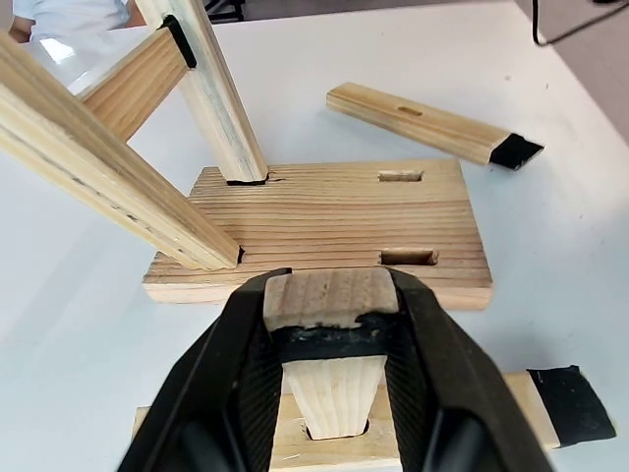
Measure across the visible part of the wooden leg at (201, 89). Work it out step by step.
Physical span ≈ 3.6 cm
Opposite edges: (186, 97), (230, 75)
Span in the image = √((230 - 186)² + (97 - 75)²) = 49 px
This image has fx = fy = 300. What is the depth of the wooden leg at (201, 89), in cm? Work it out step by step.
Distance = focal length · physical span / span in the image = 300 · 3.6 / 49 = 22.0 cm
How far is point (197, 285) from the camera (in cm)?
21.1
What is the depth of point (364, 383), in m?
0.090
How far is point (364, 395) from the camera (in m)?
0.097
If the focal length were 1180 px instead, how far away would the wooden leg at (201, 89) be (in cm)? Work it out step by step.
Distance = focal length · physical span / span in the image = 1180 · 3.6 / 49 = 86.7 cm
